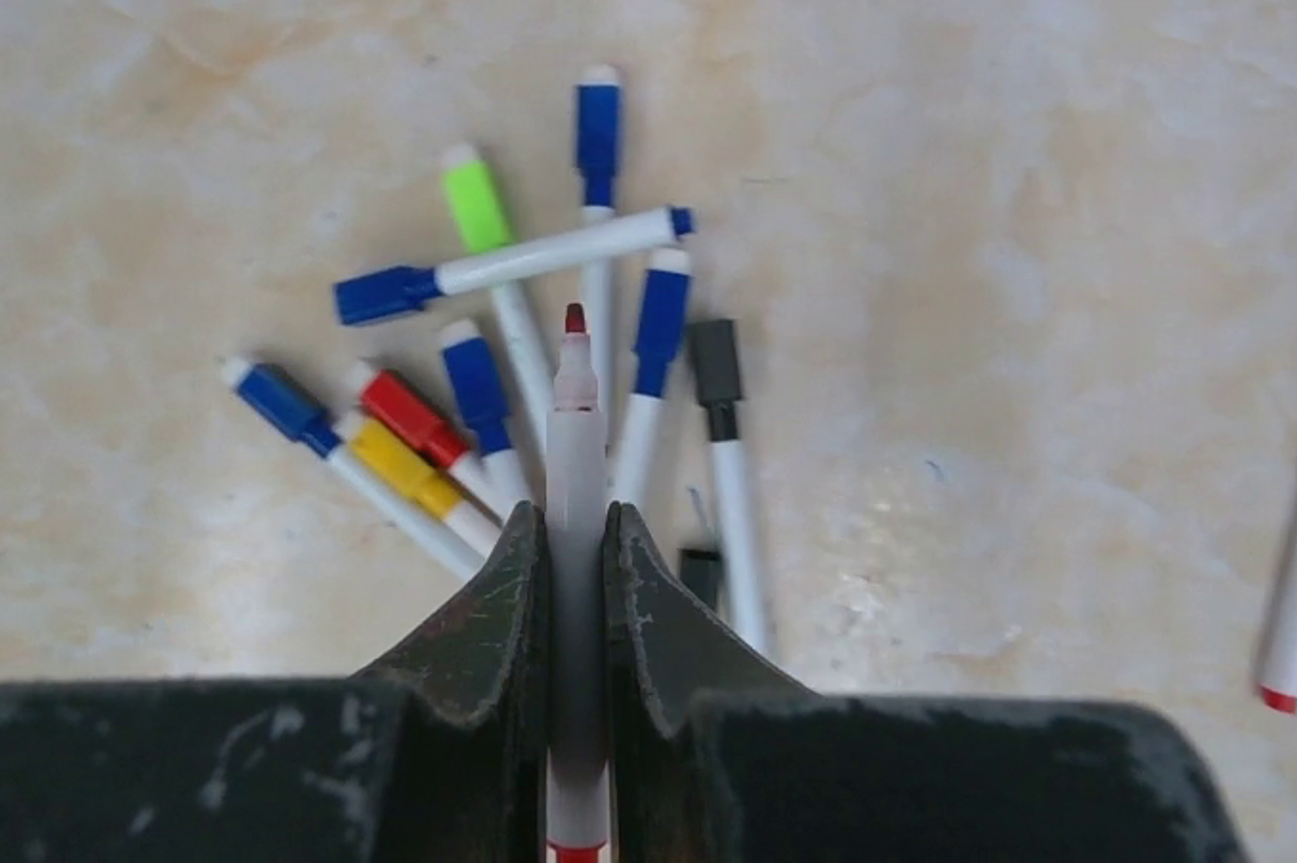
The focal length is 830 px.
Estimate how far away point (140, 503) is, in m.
0.25
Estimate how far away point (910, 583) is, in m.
0.23
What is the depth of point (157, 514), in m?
0.25
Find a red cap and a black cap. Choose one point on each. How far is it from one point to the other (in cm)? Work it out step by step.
Red cap: at (390, 399), depth ≈ 23.1 cm
Black cap: at (711, 336), depth ≈ 22.5 cm
Difference in the image plane ≈ 9.1 cm
Depth difference = 23.1 - 22.5 = 0.6 cm
Total distance = √(difference in the image plane² + depth difference²) = √(9.1² + 0.6²) = 9.1 cm
